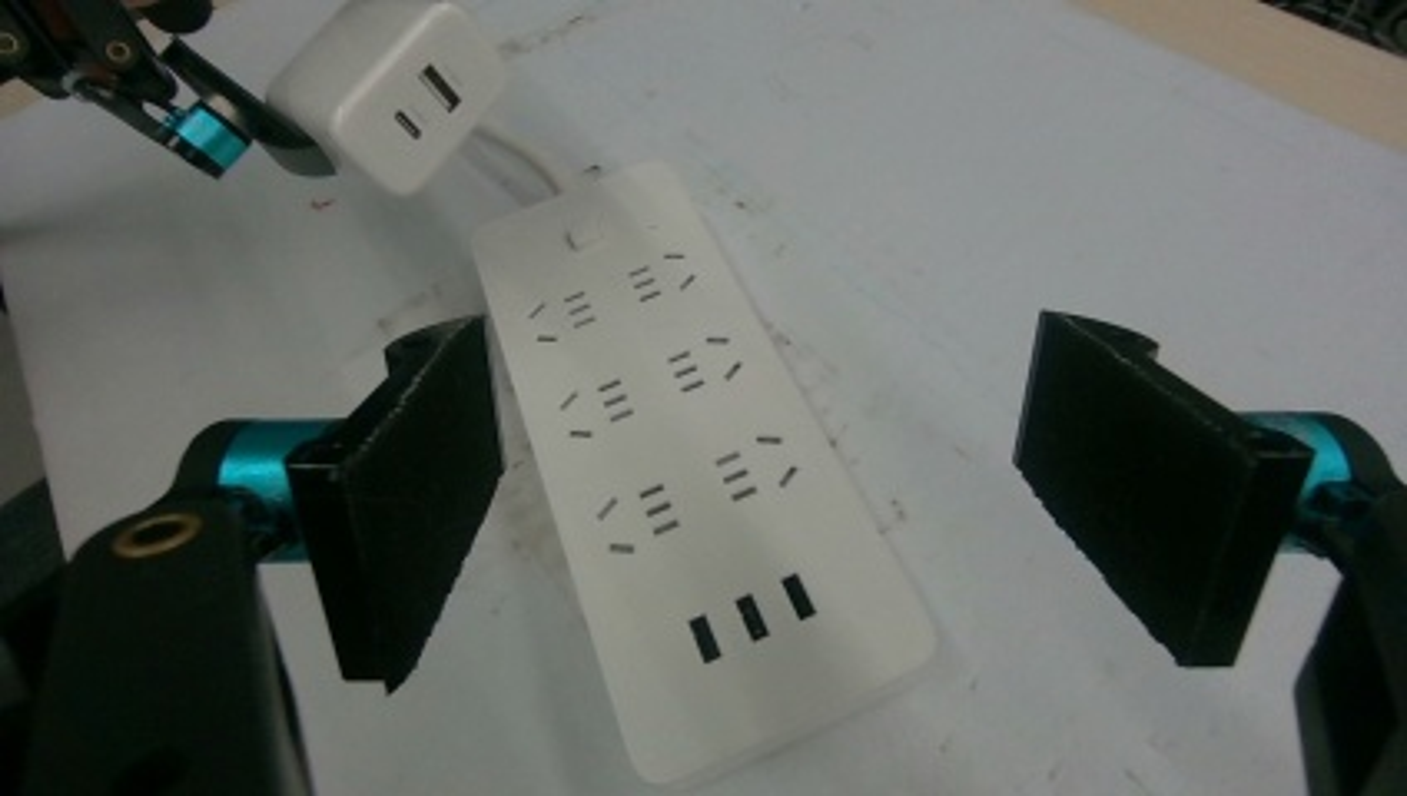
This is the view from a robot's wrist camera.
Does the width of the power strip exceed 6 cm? yes
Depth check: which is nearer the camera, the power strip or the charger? Going with the charger.
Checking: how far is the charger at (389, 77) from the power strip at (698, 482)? Approximately 13.7 cm.
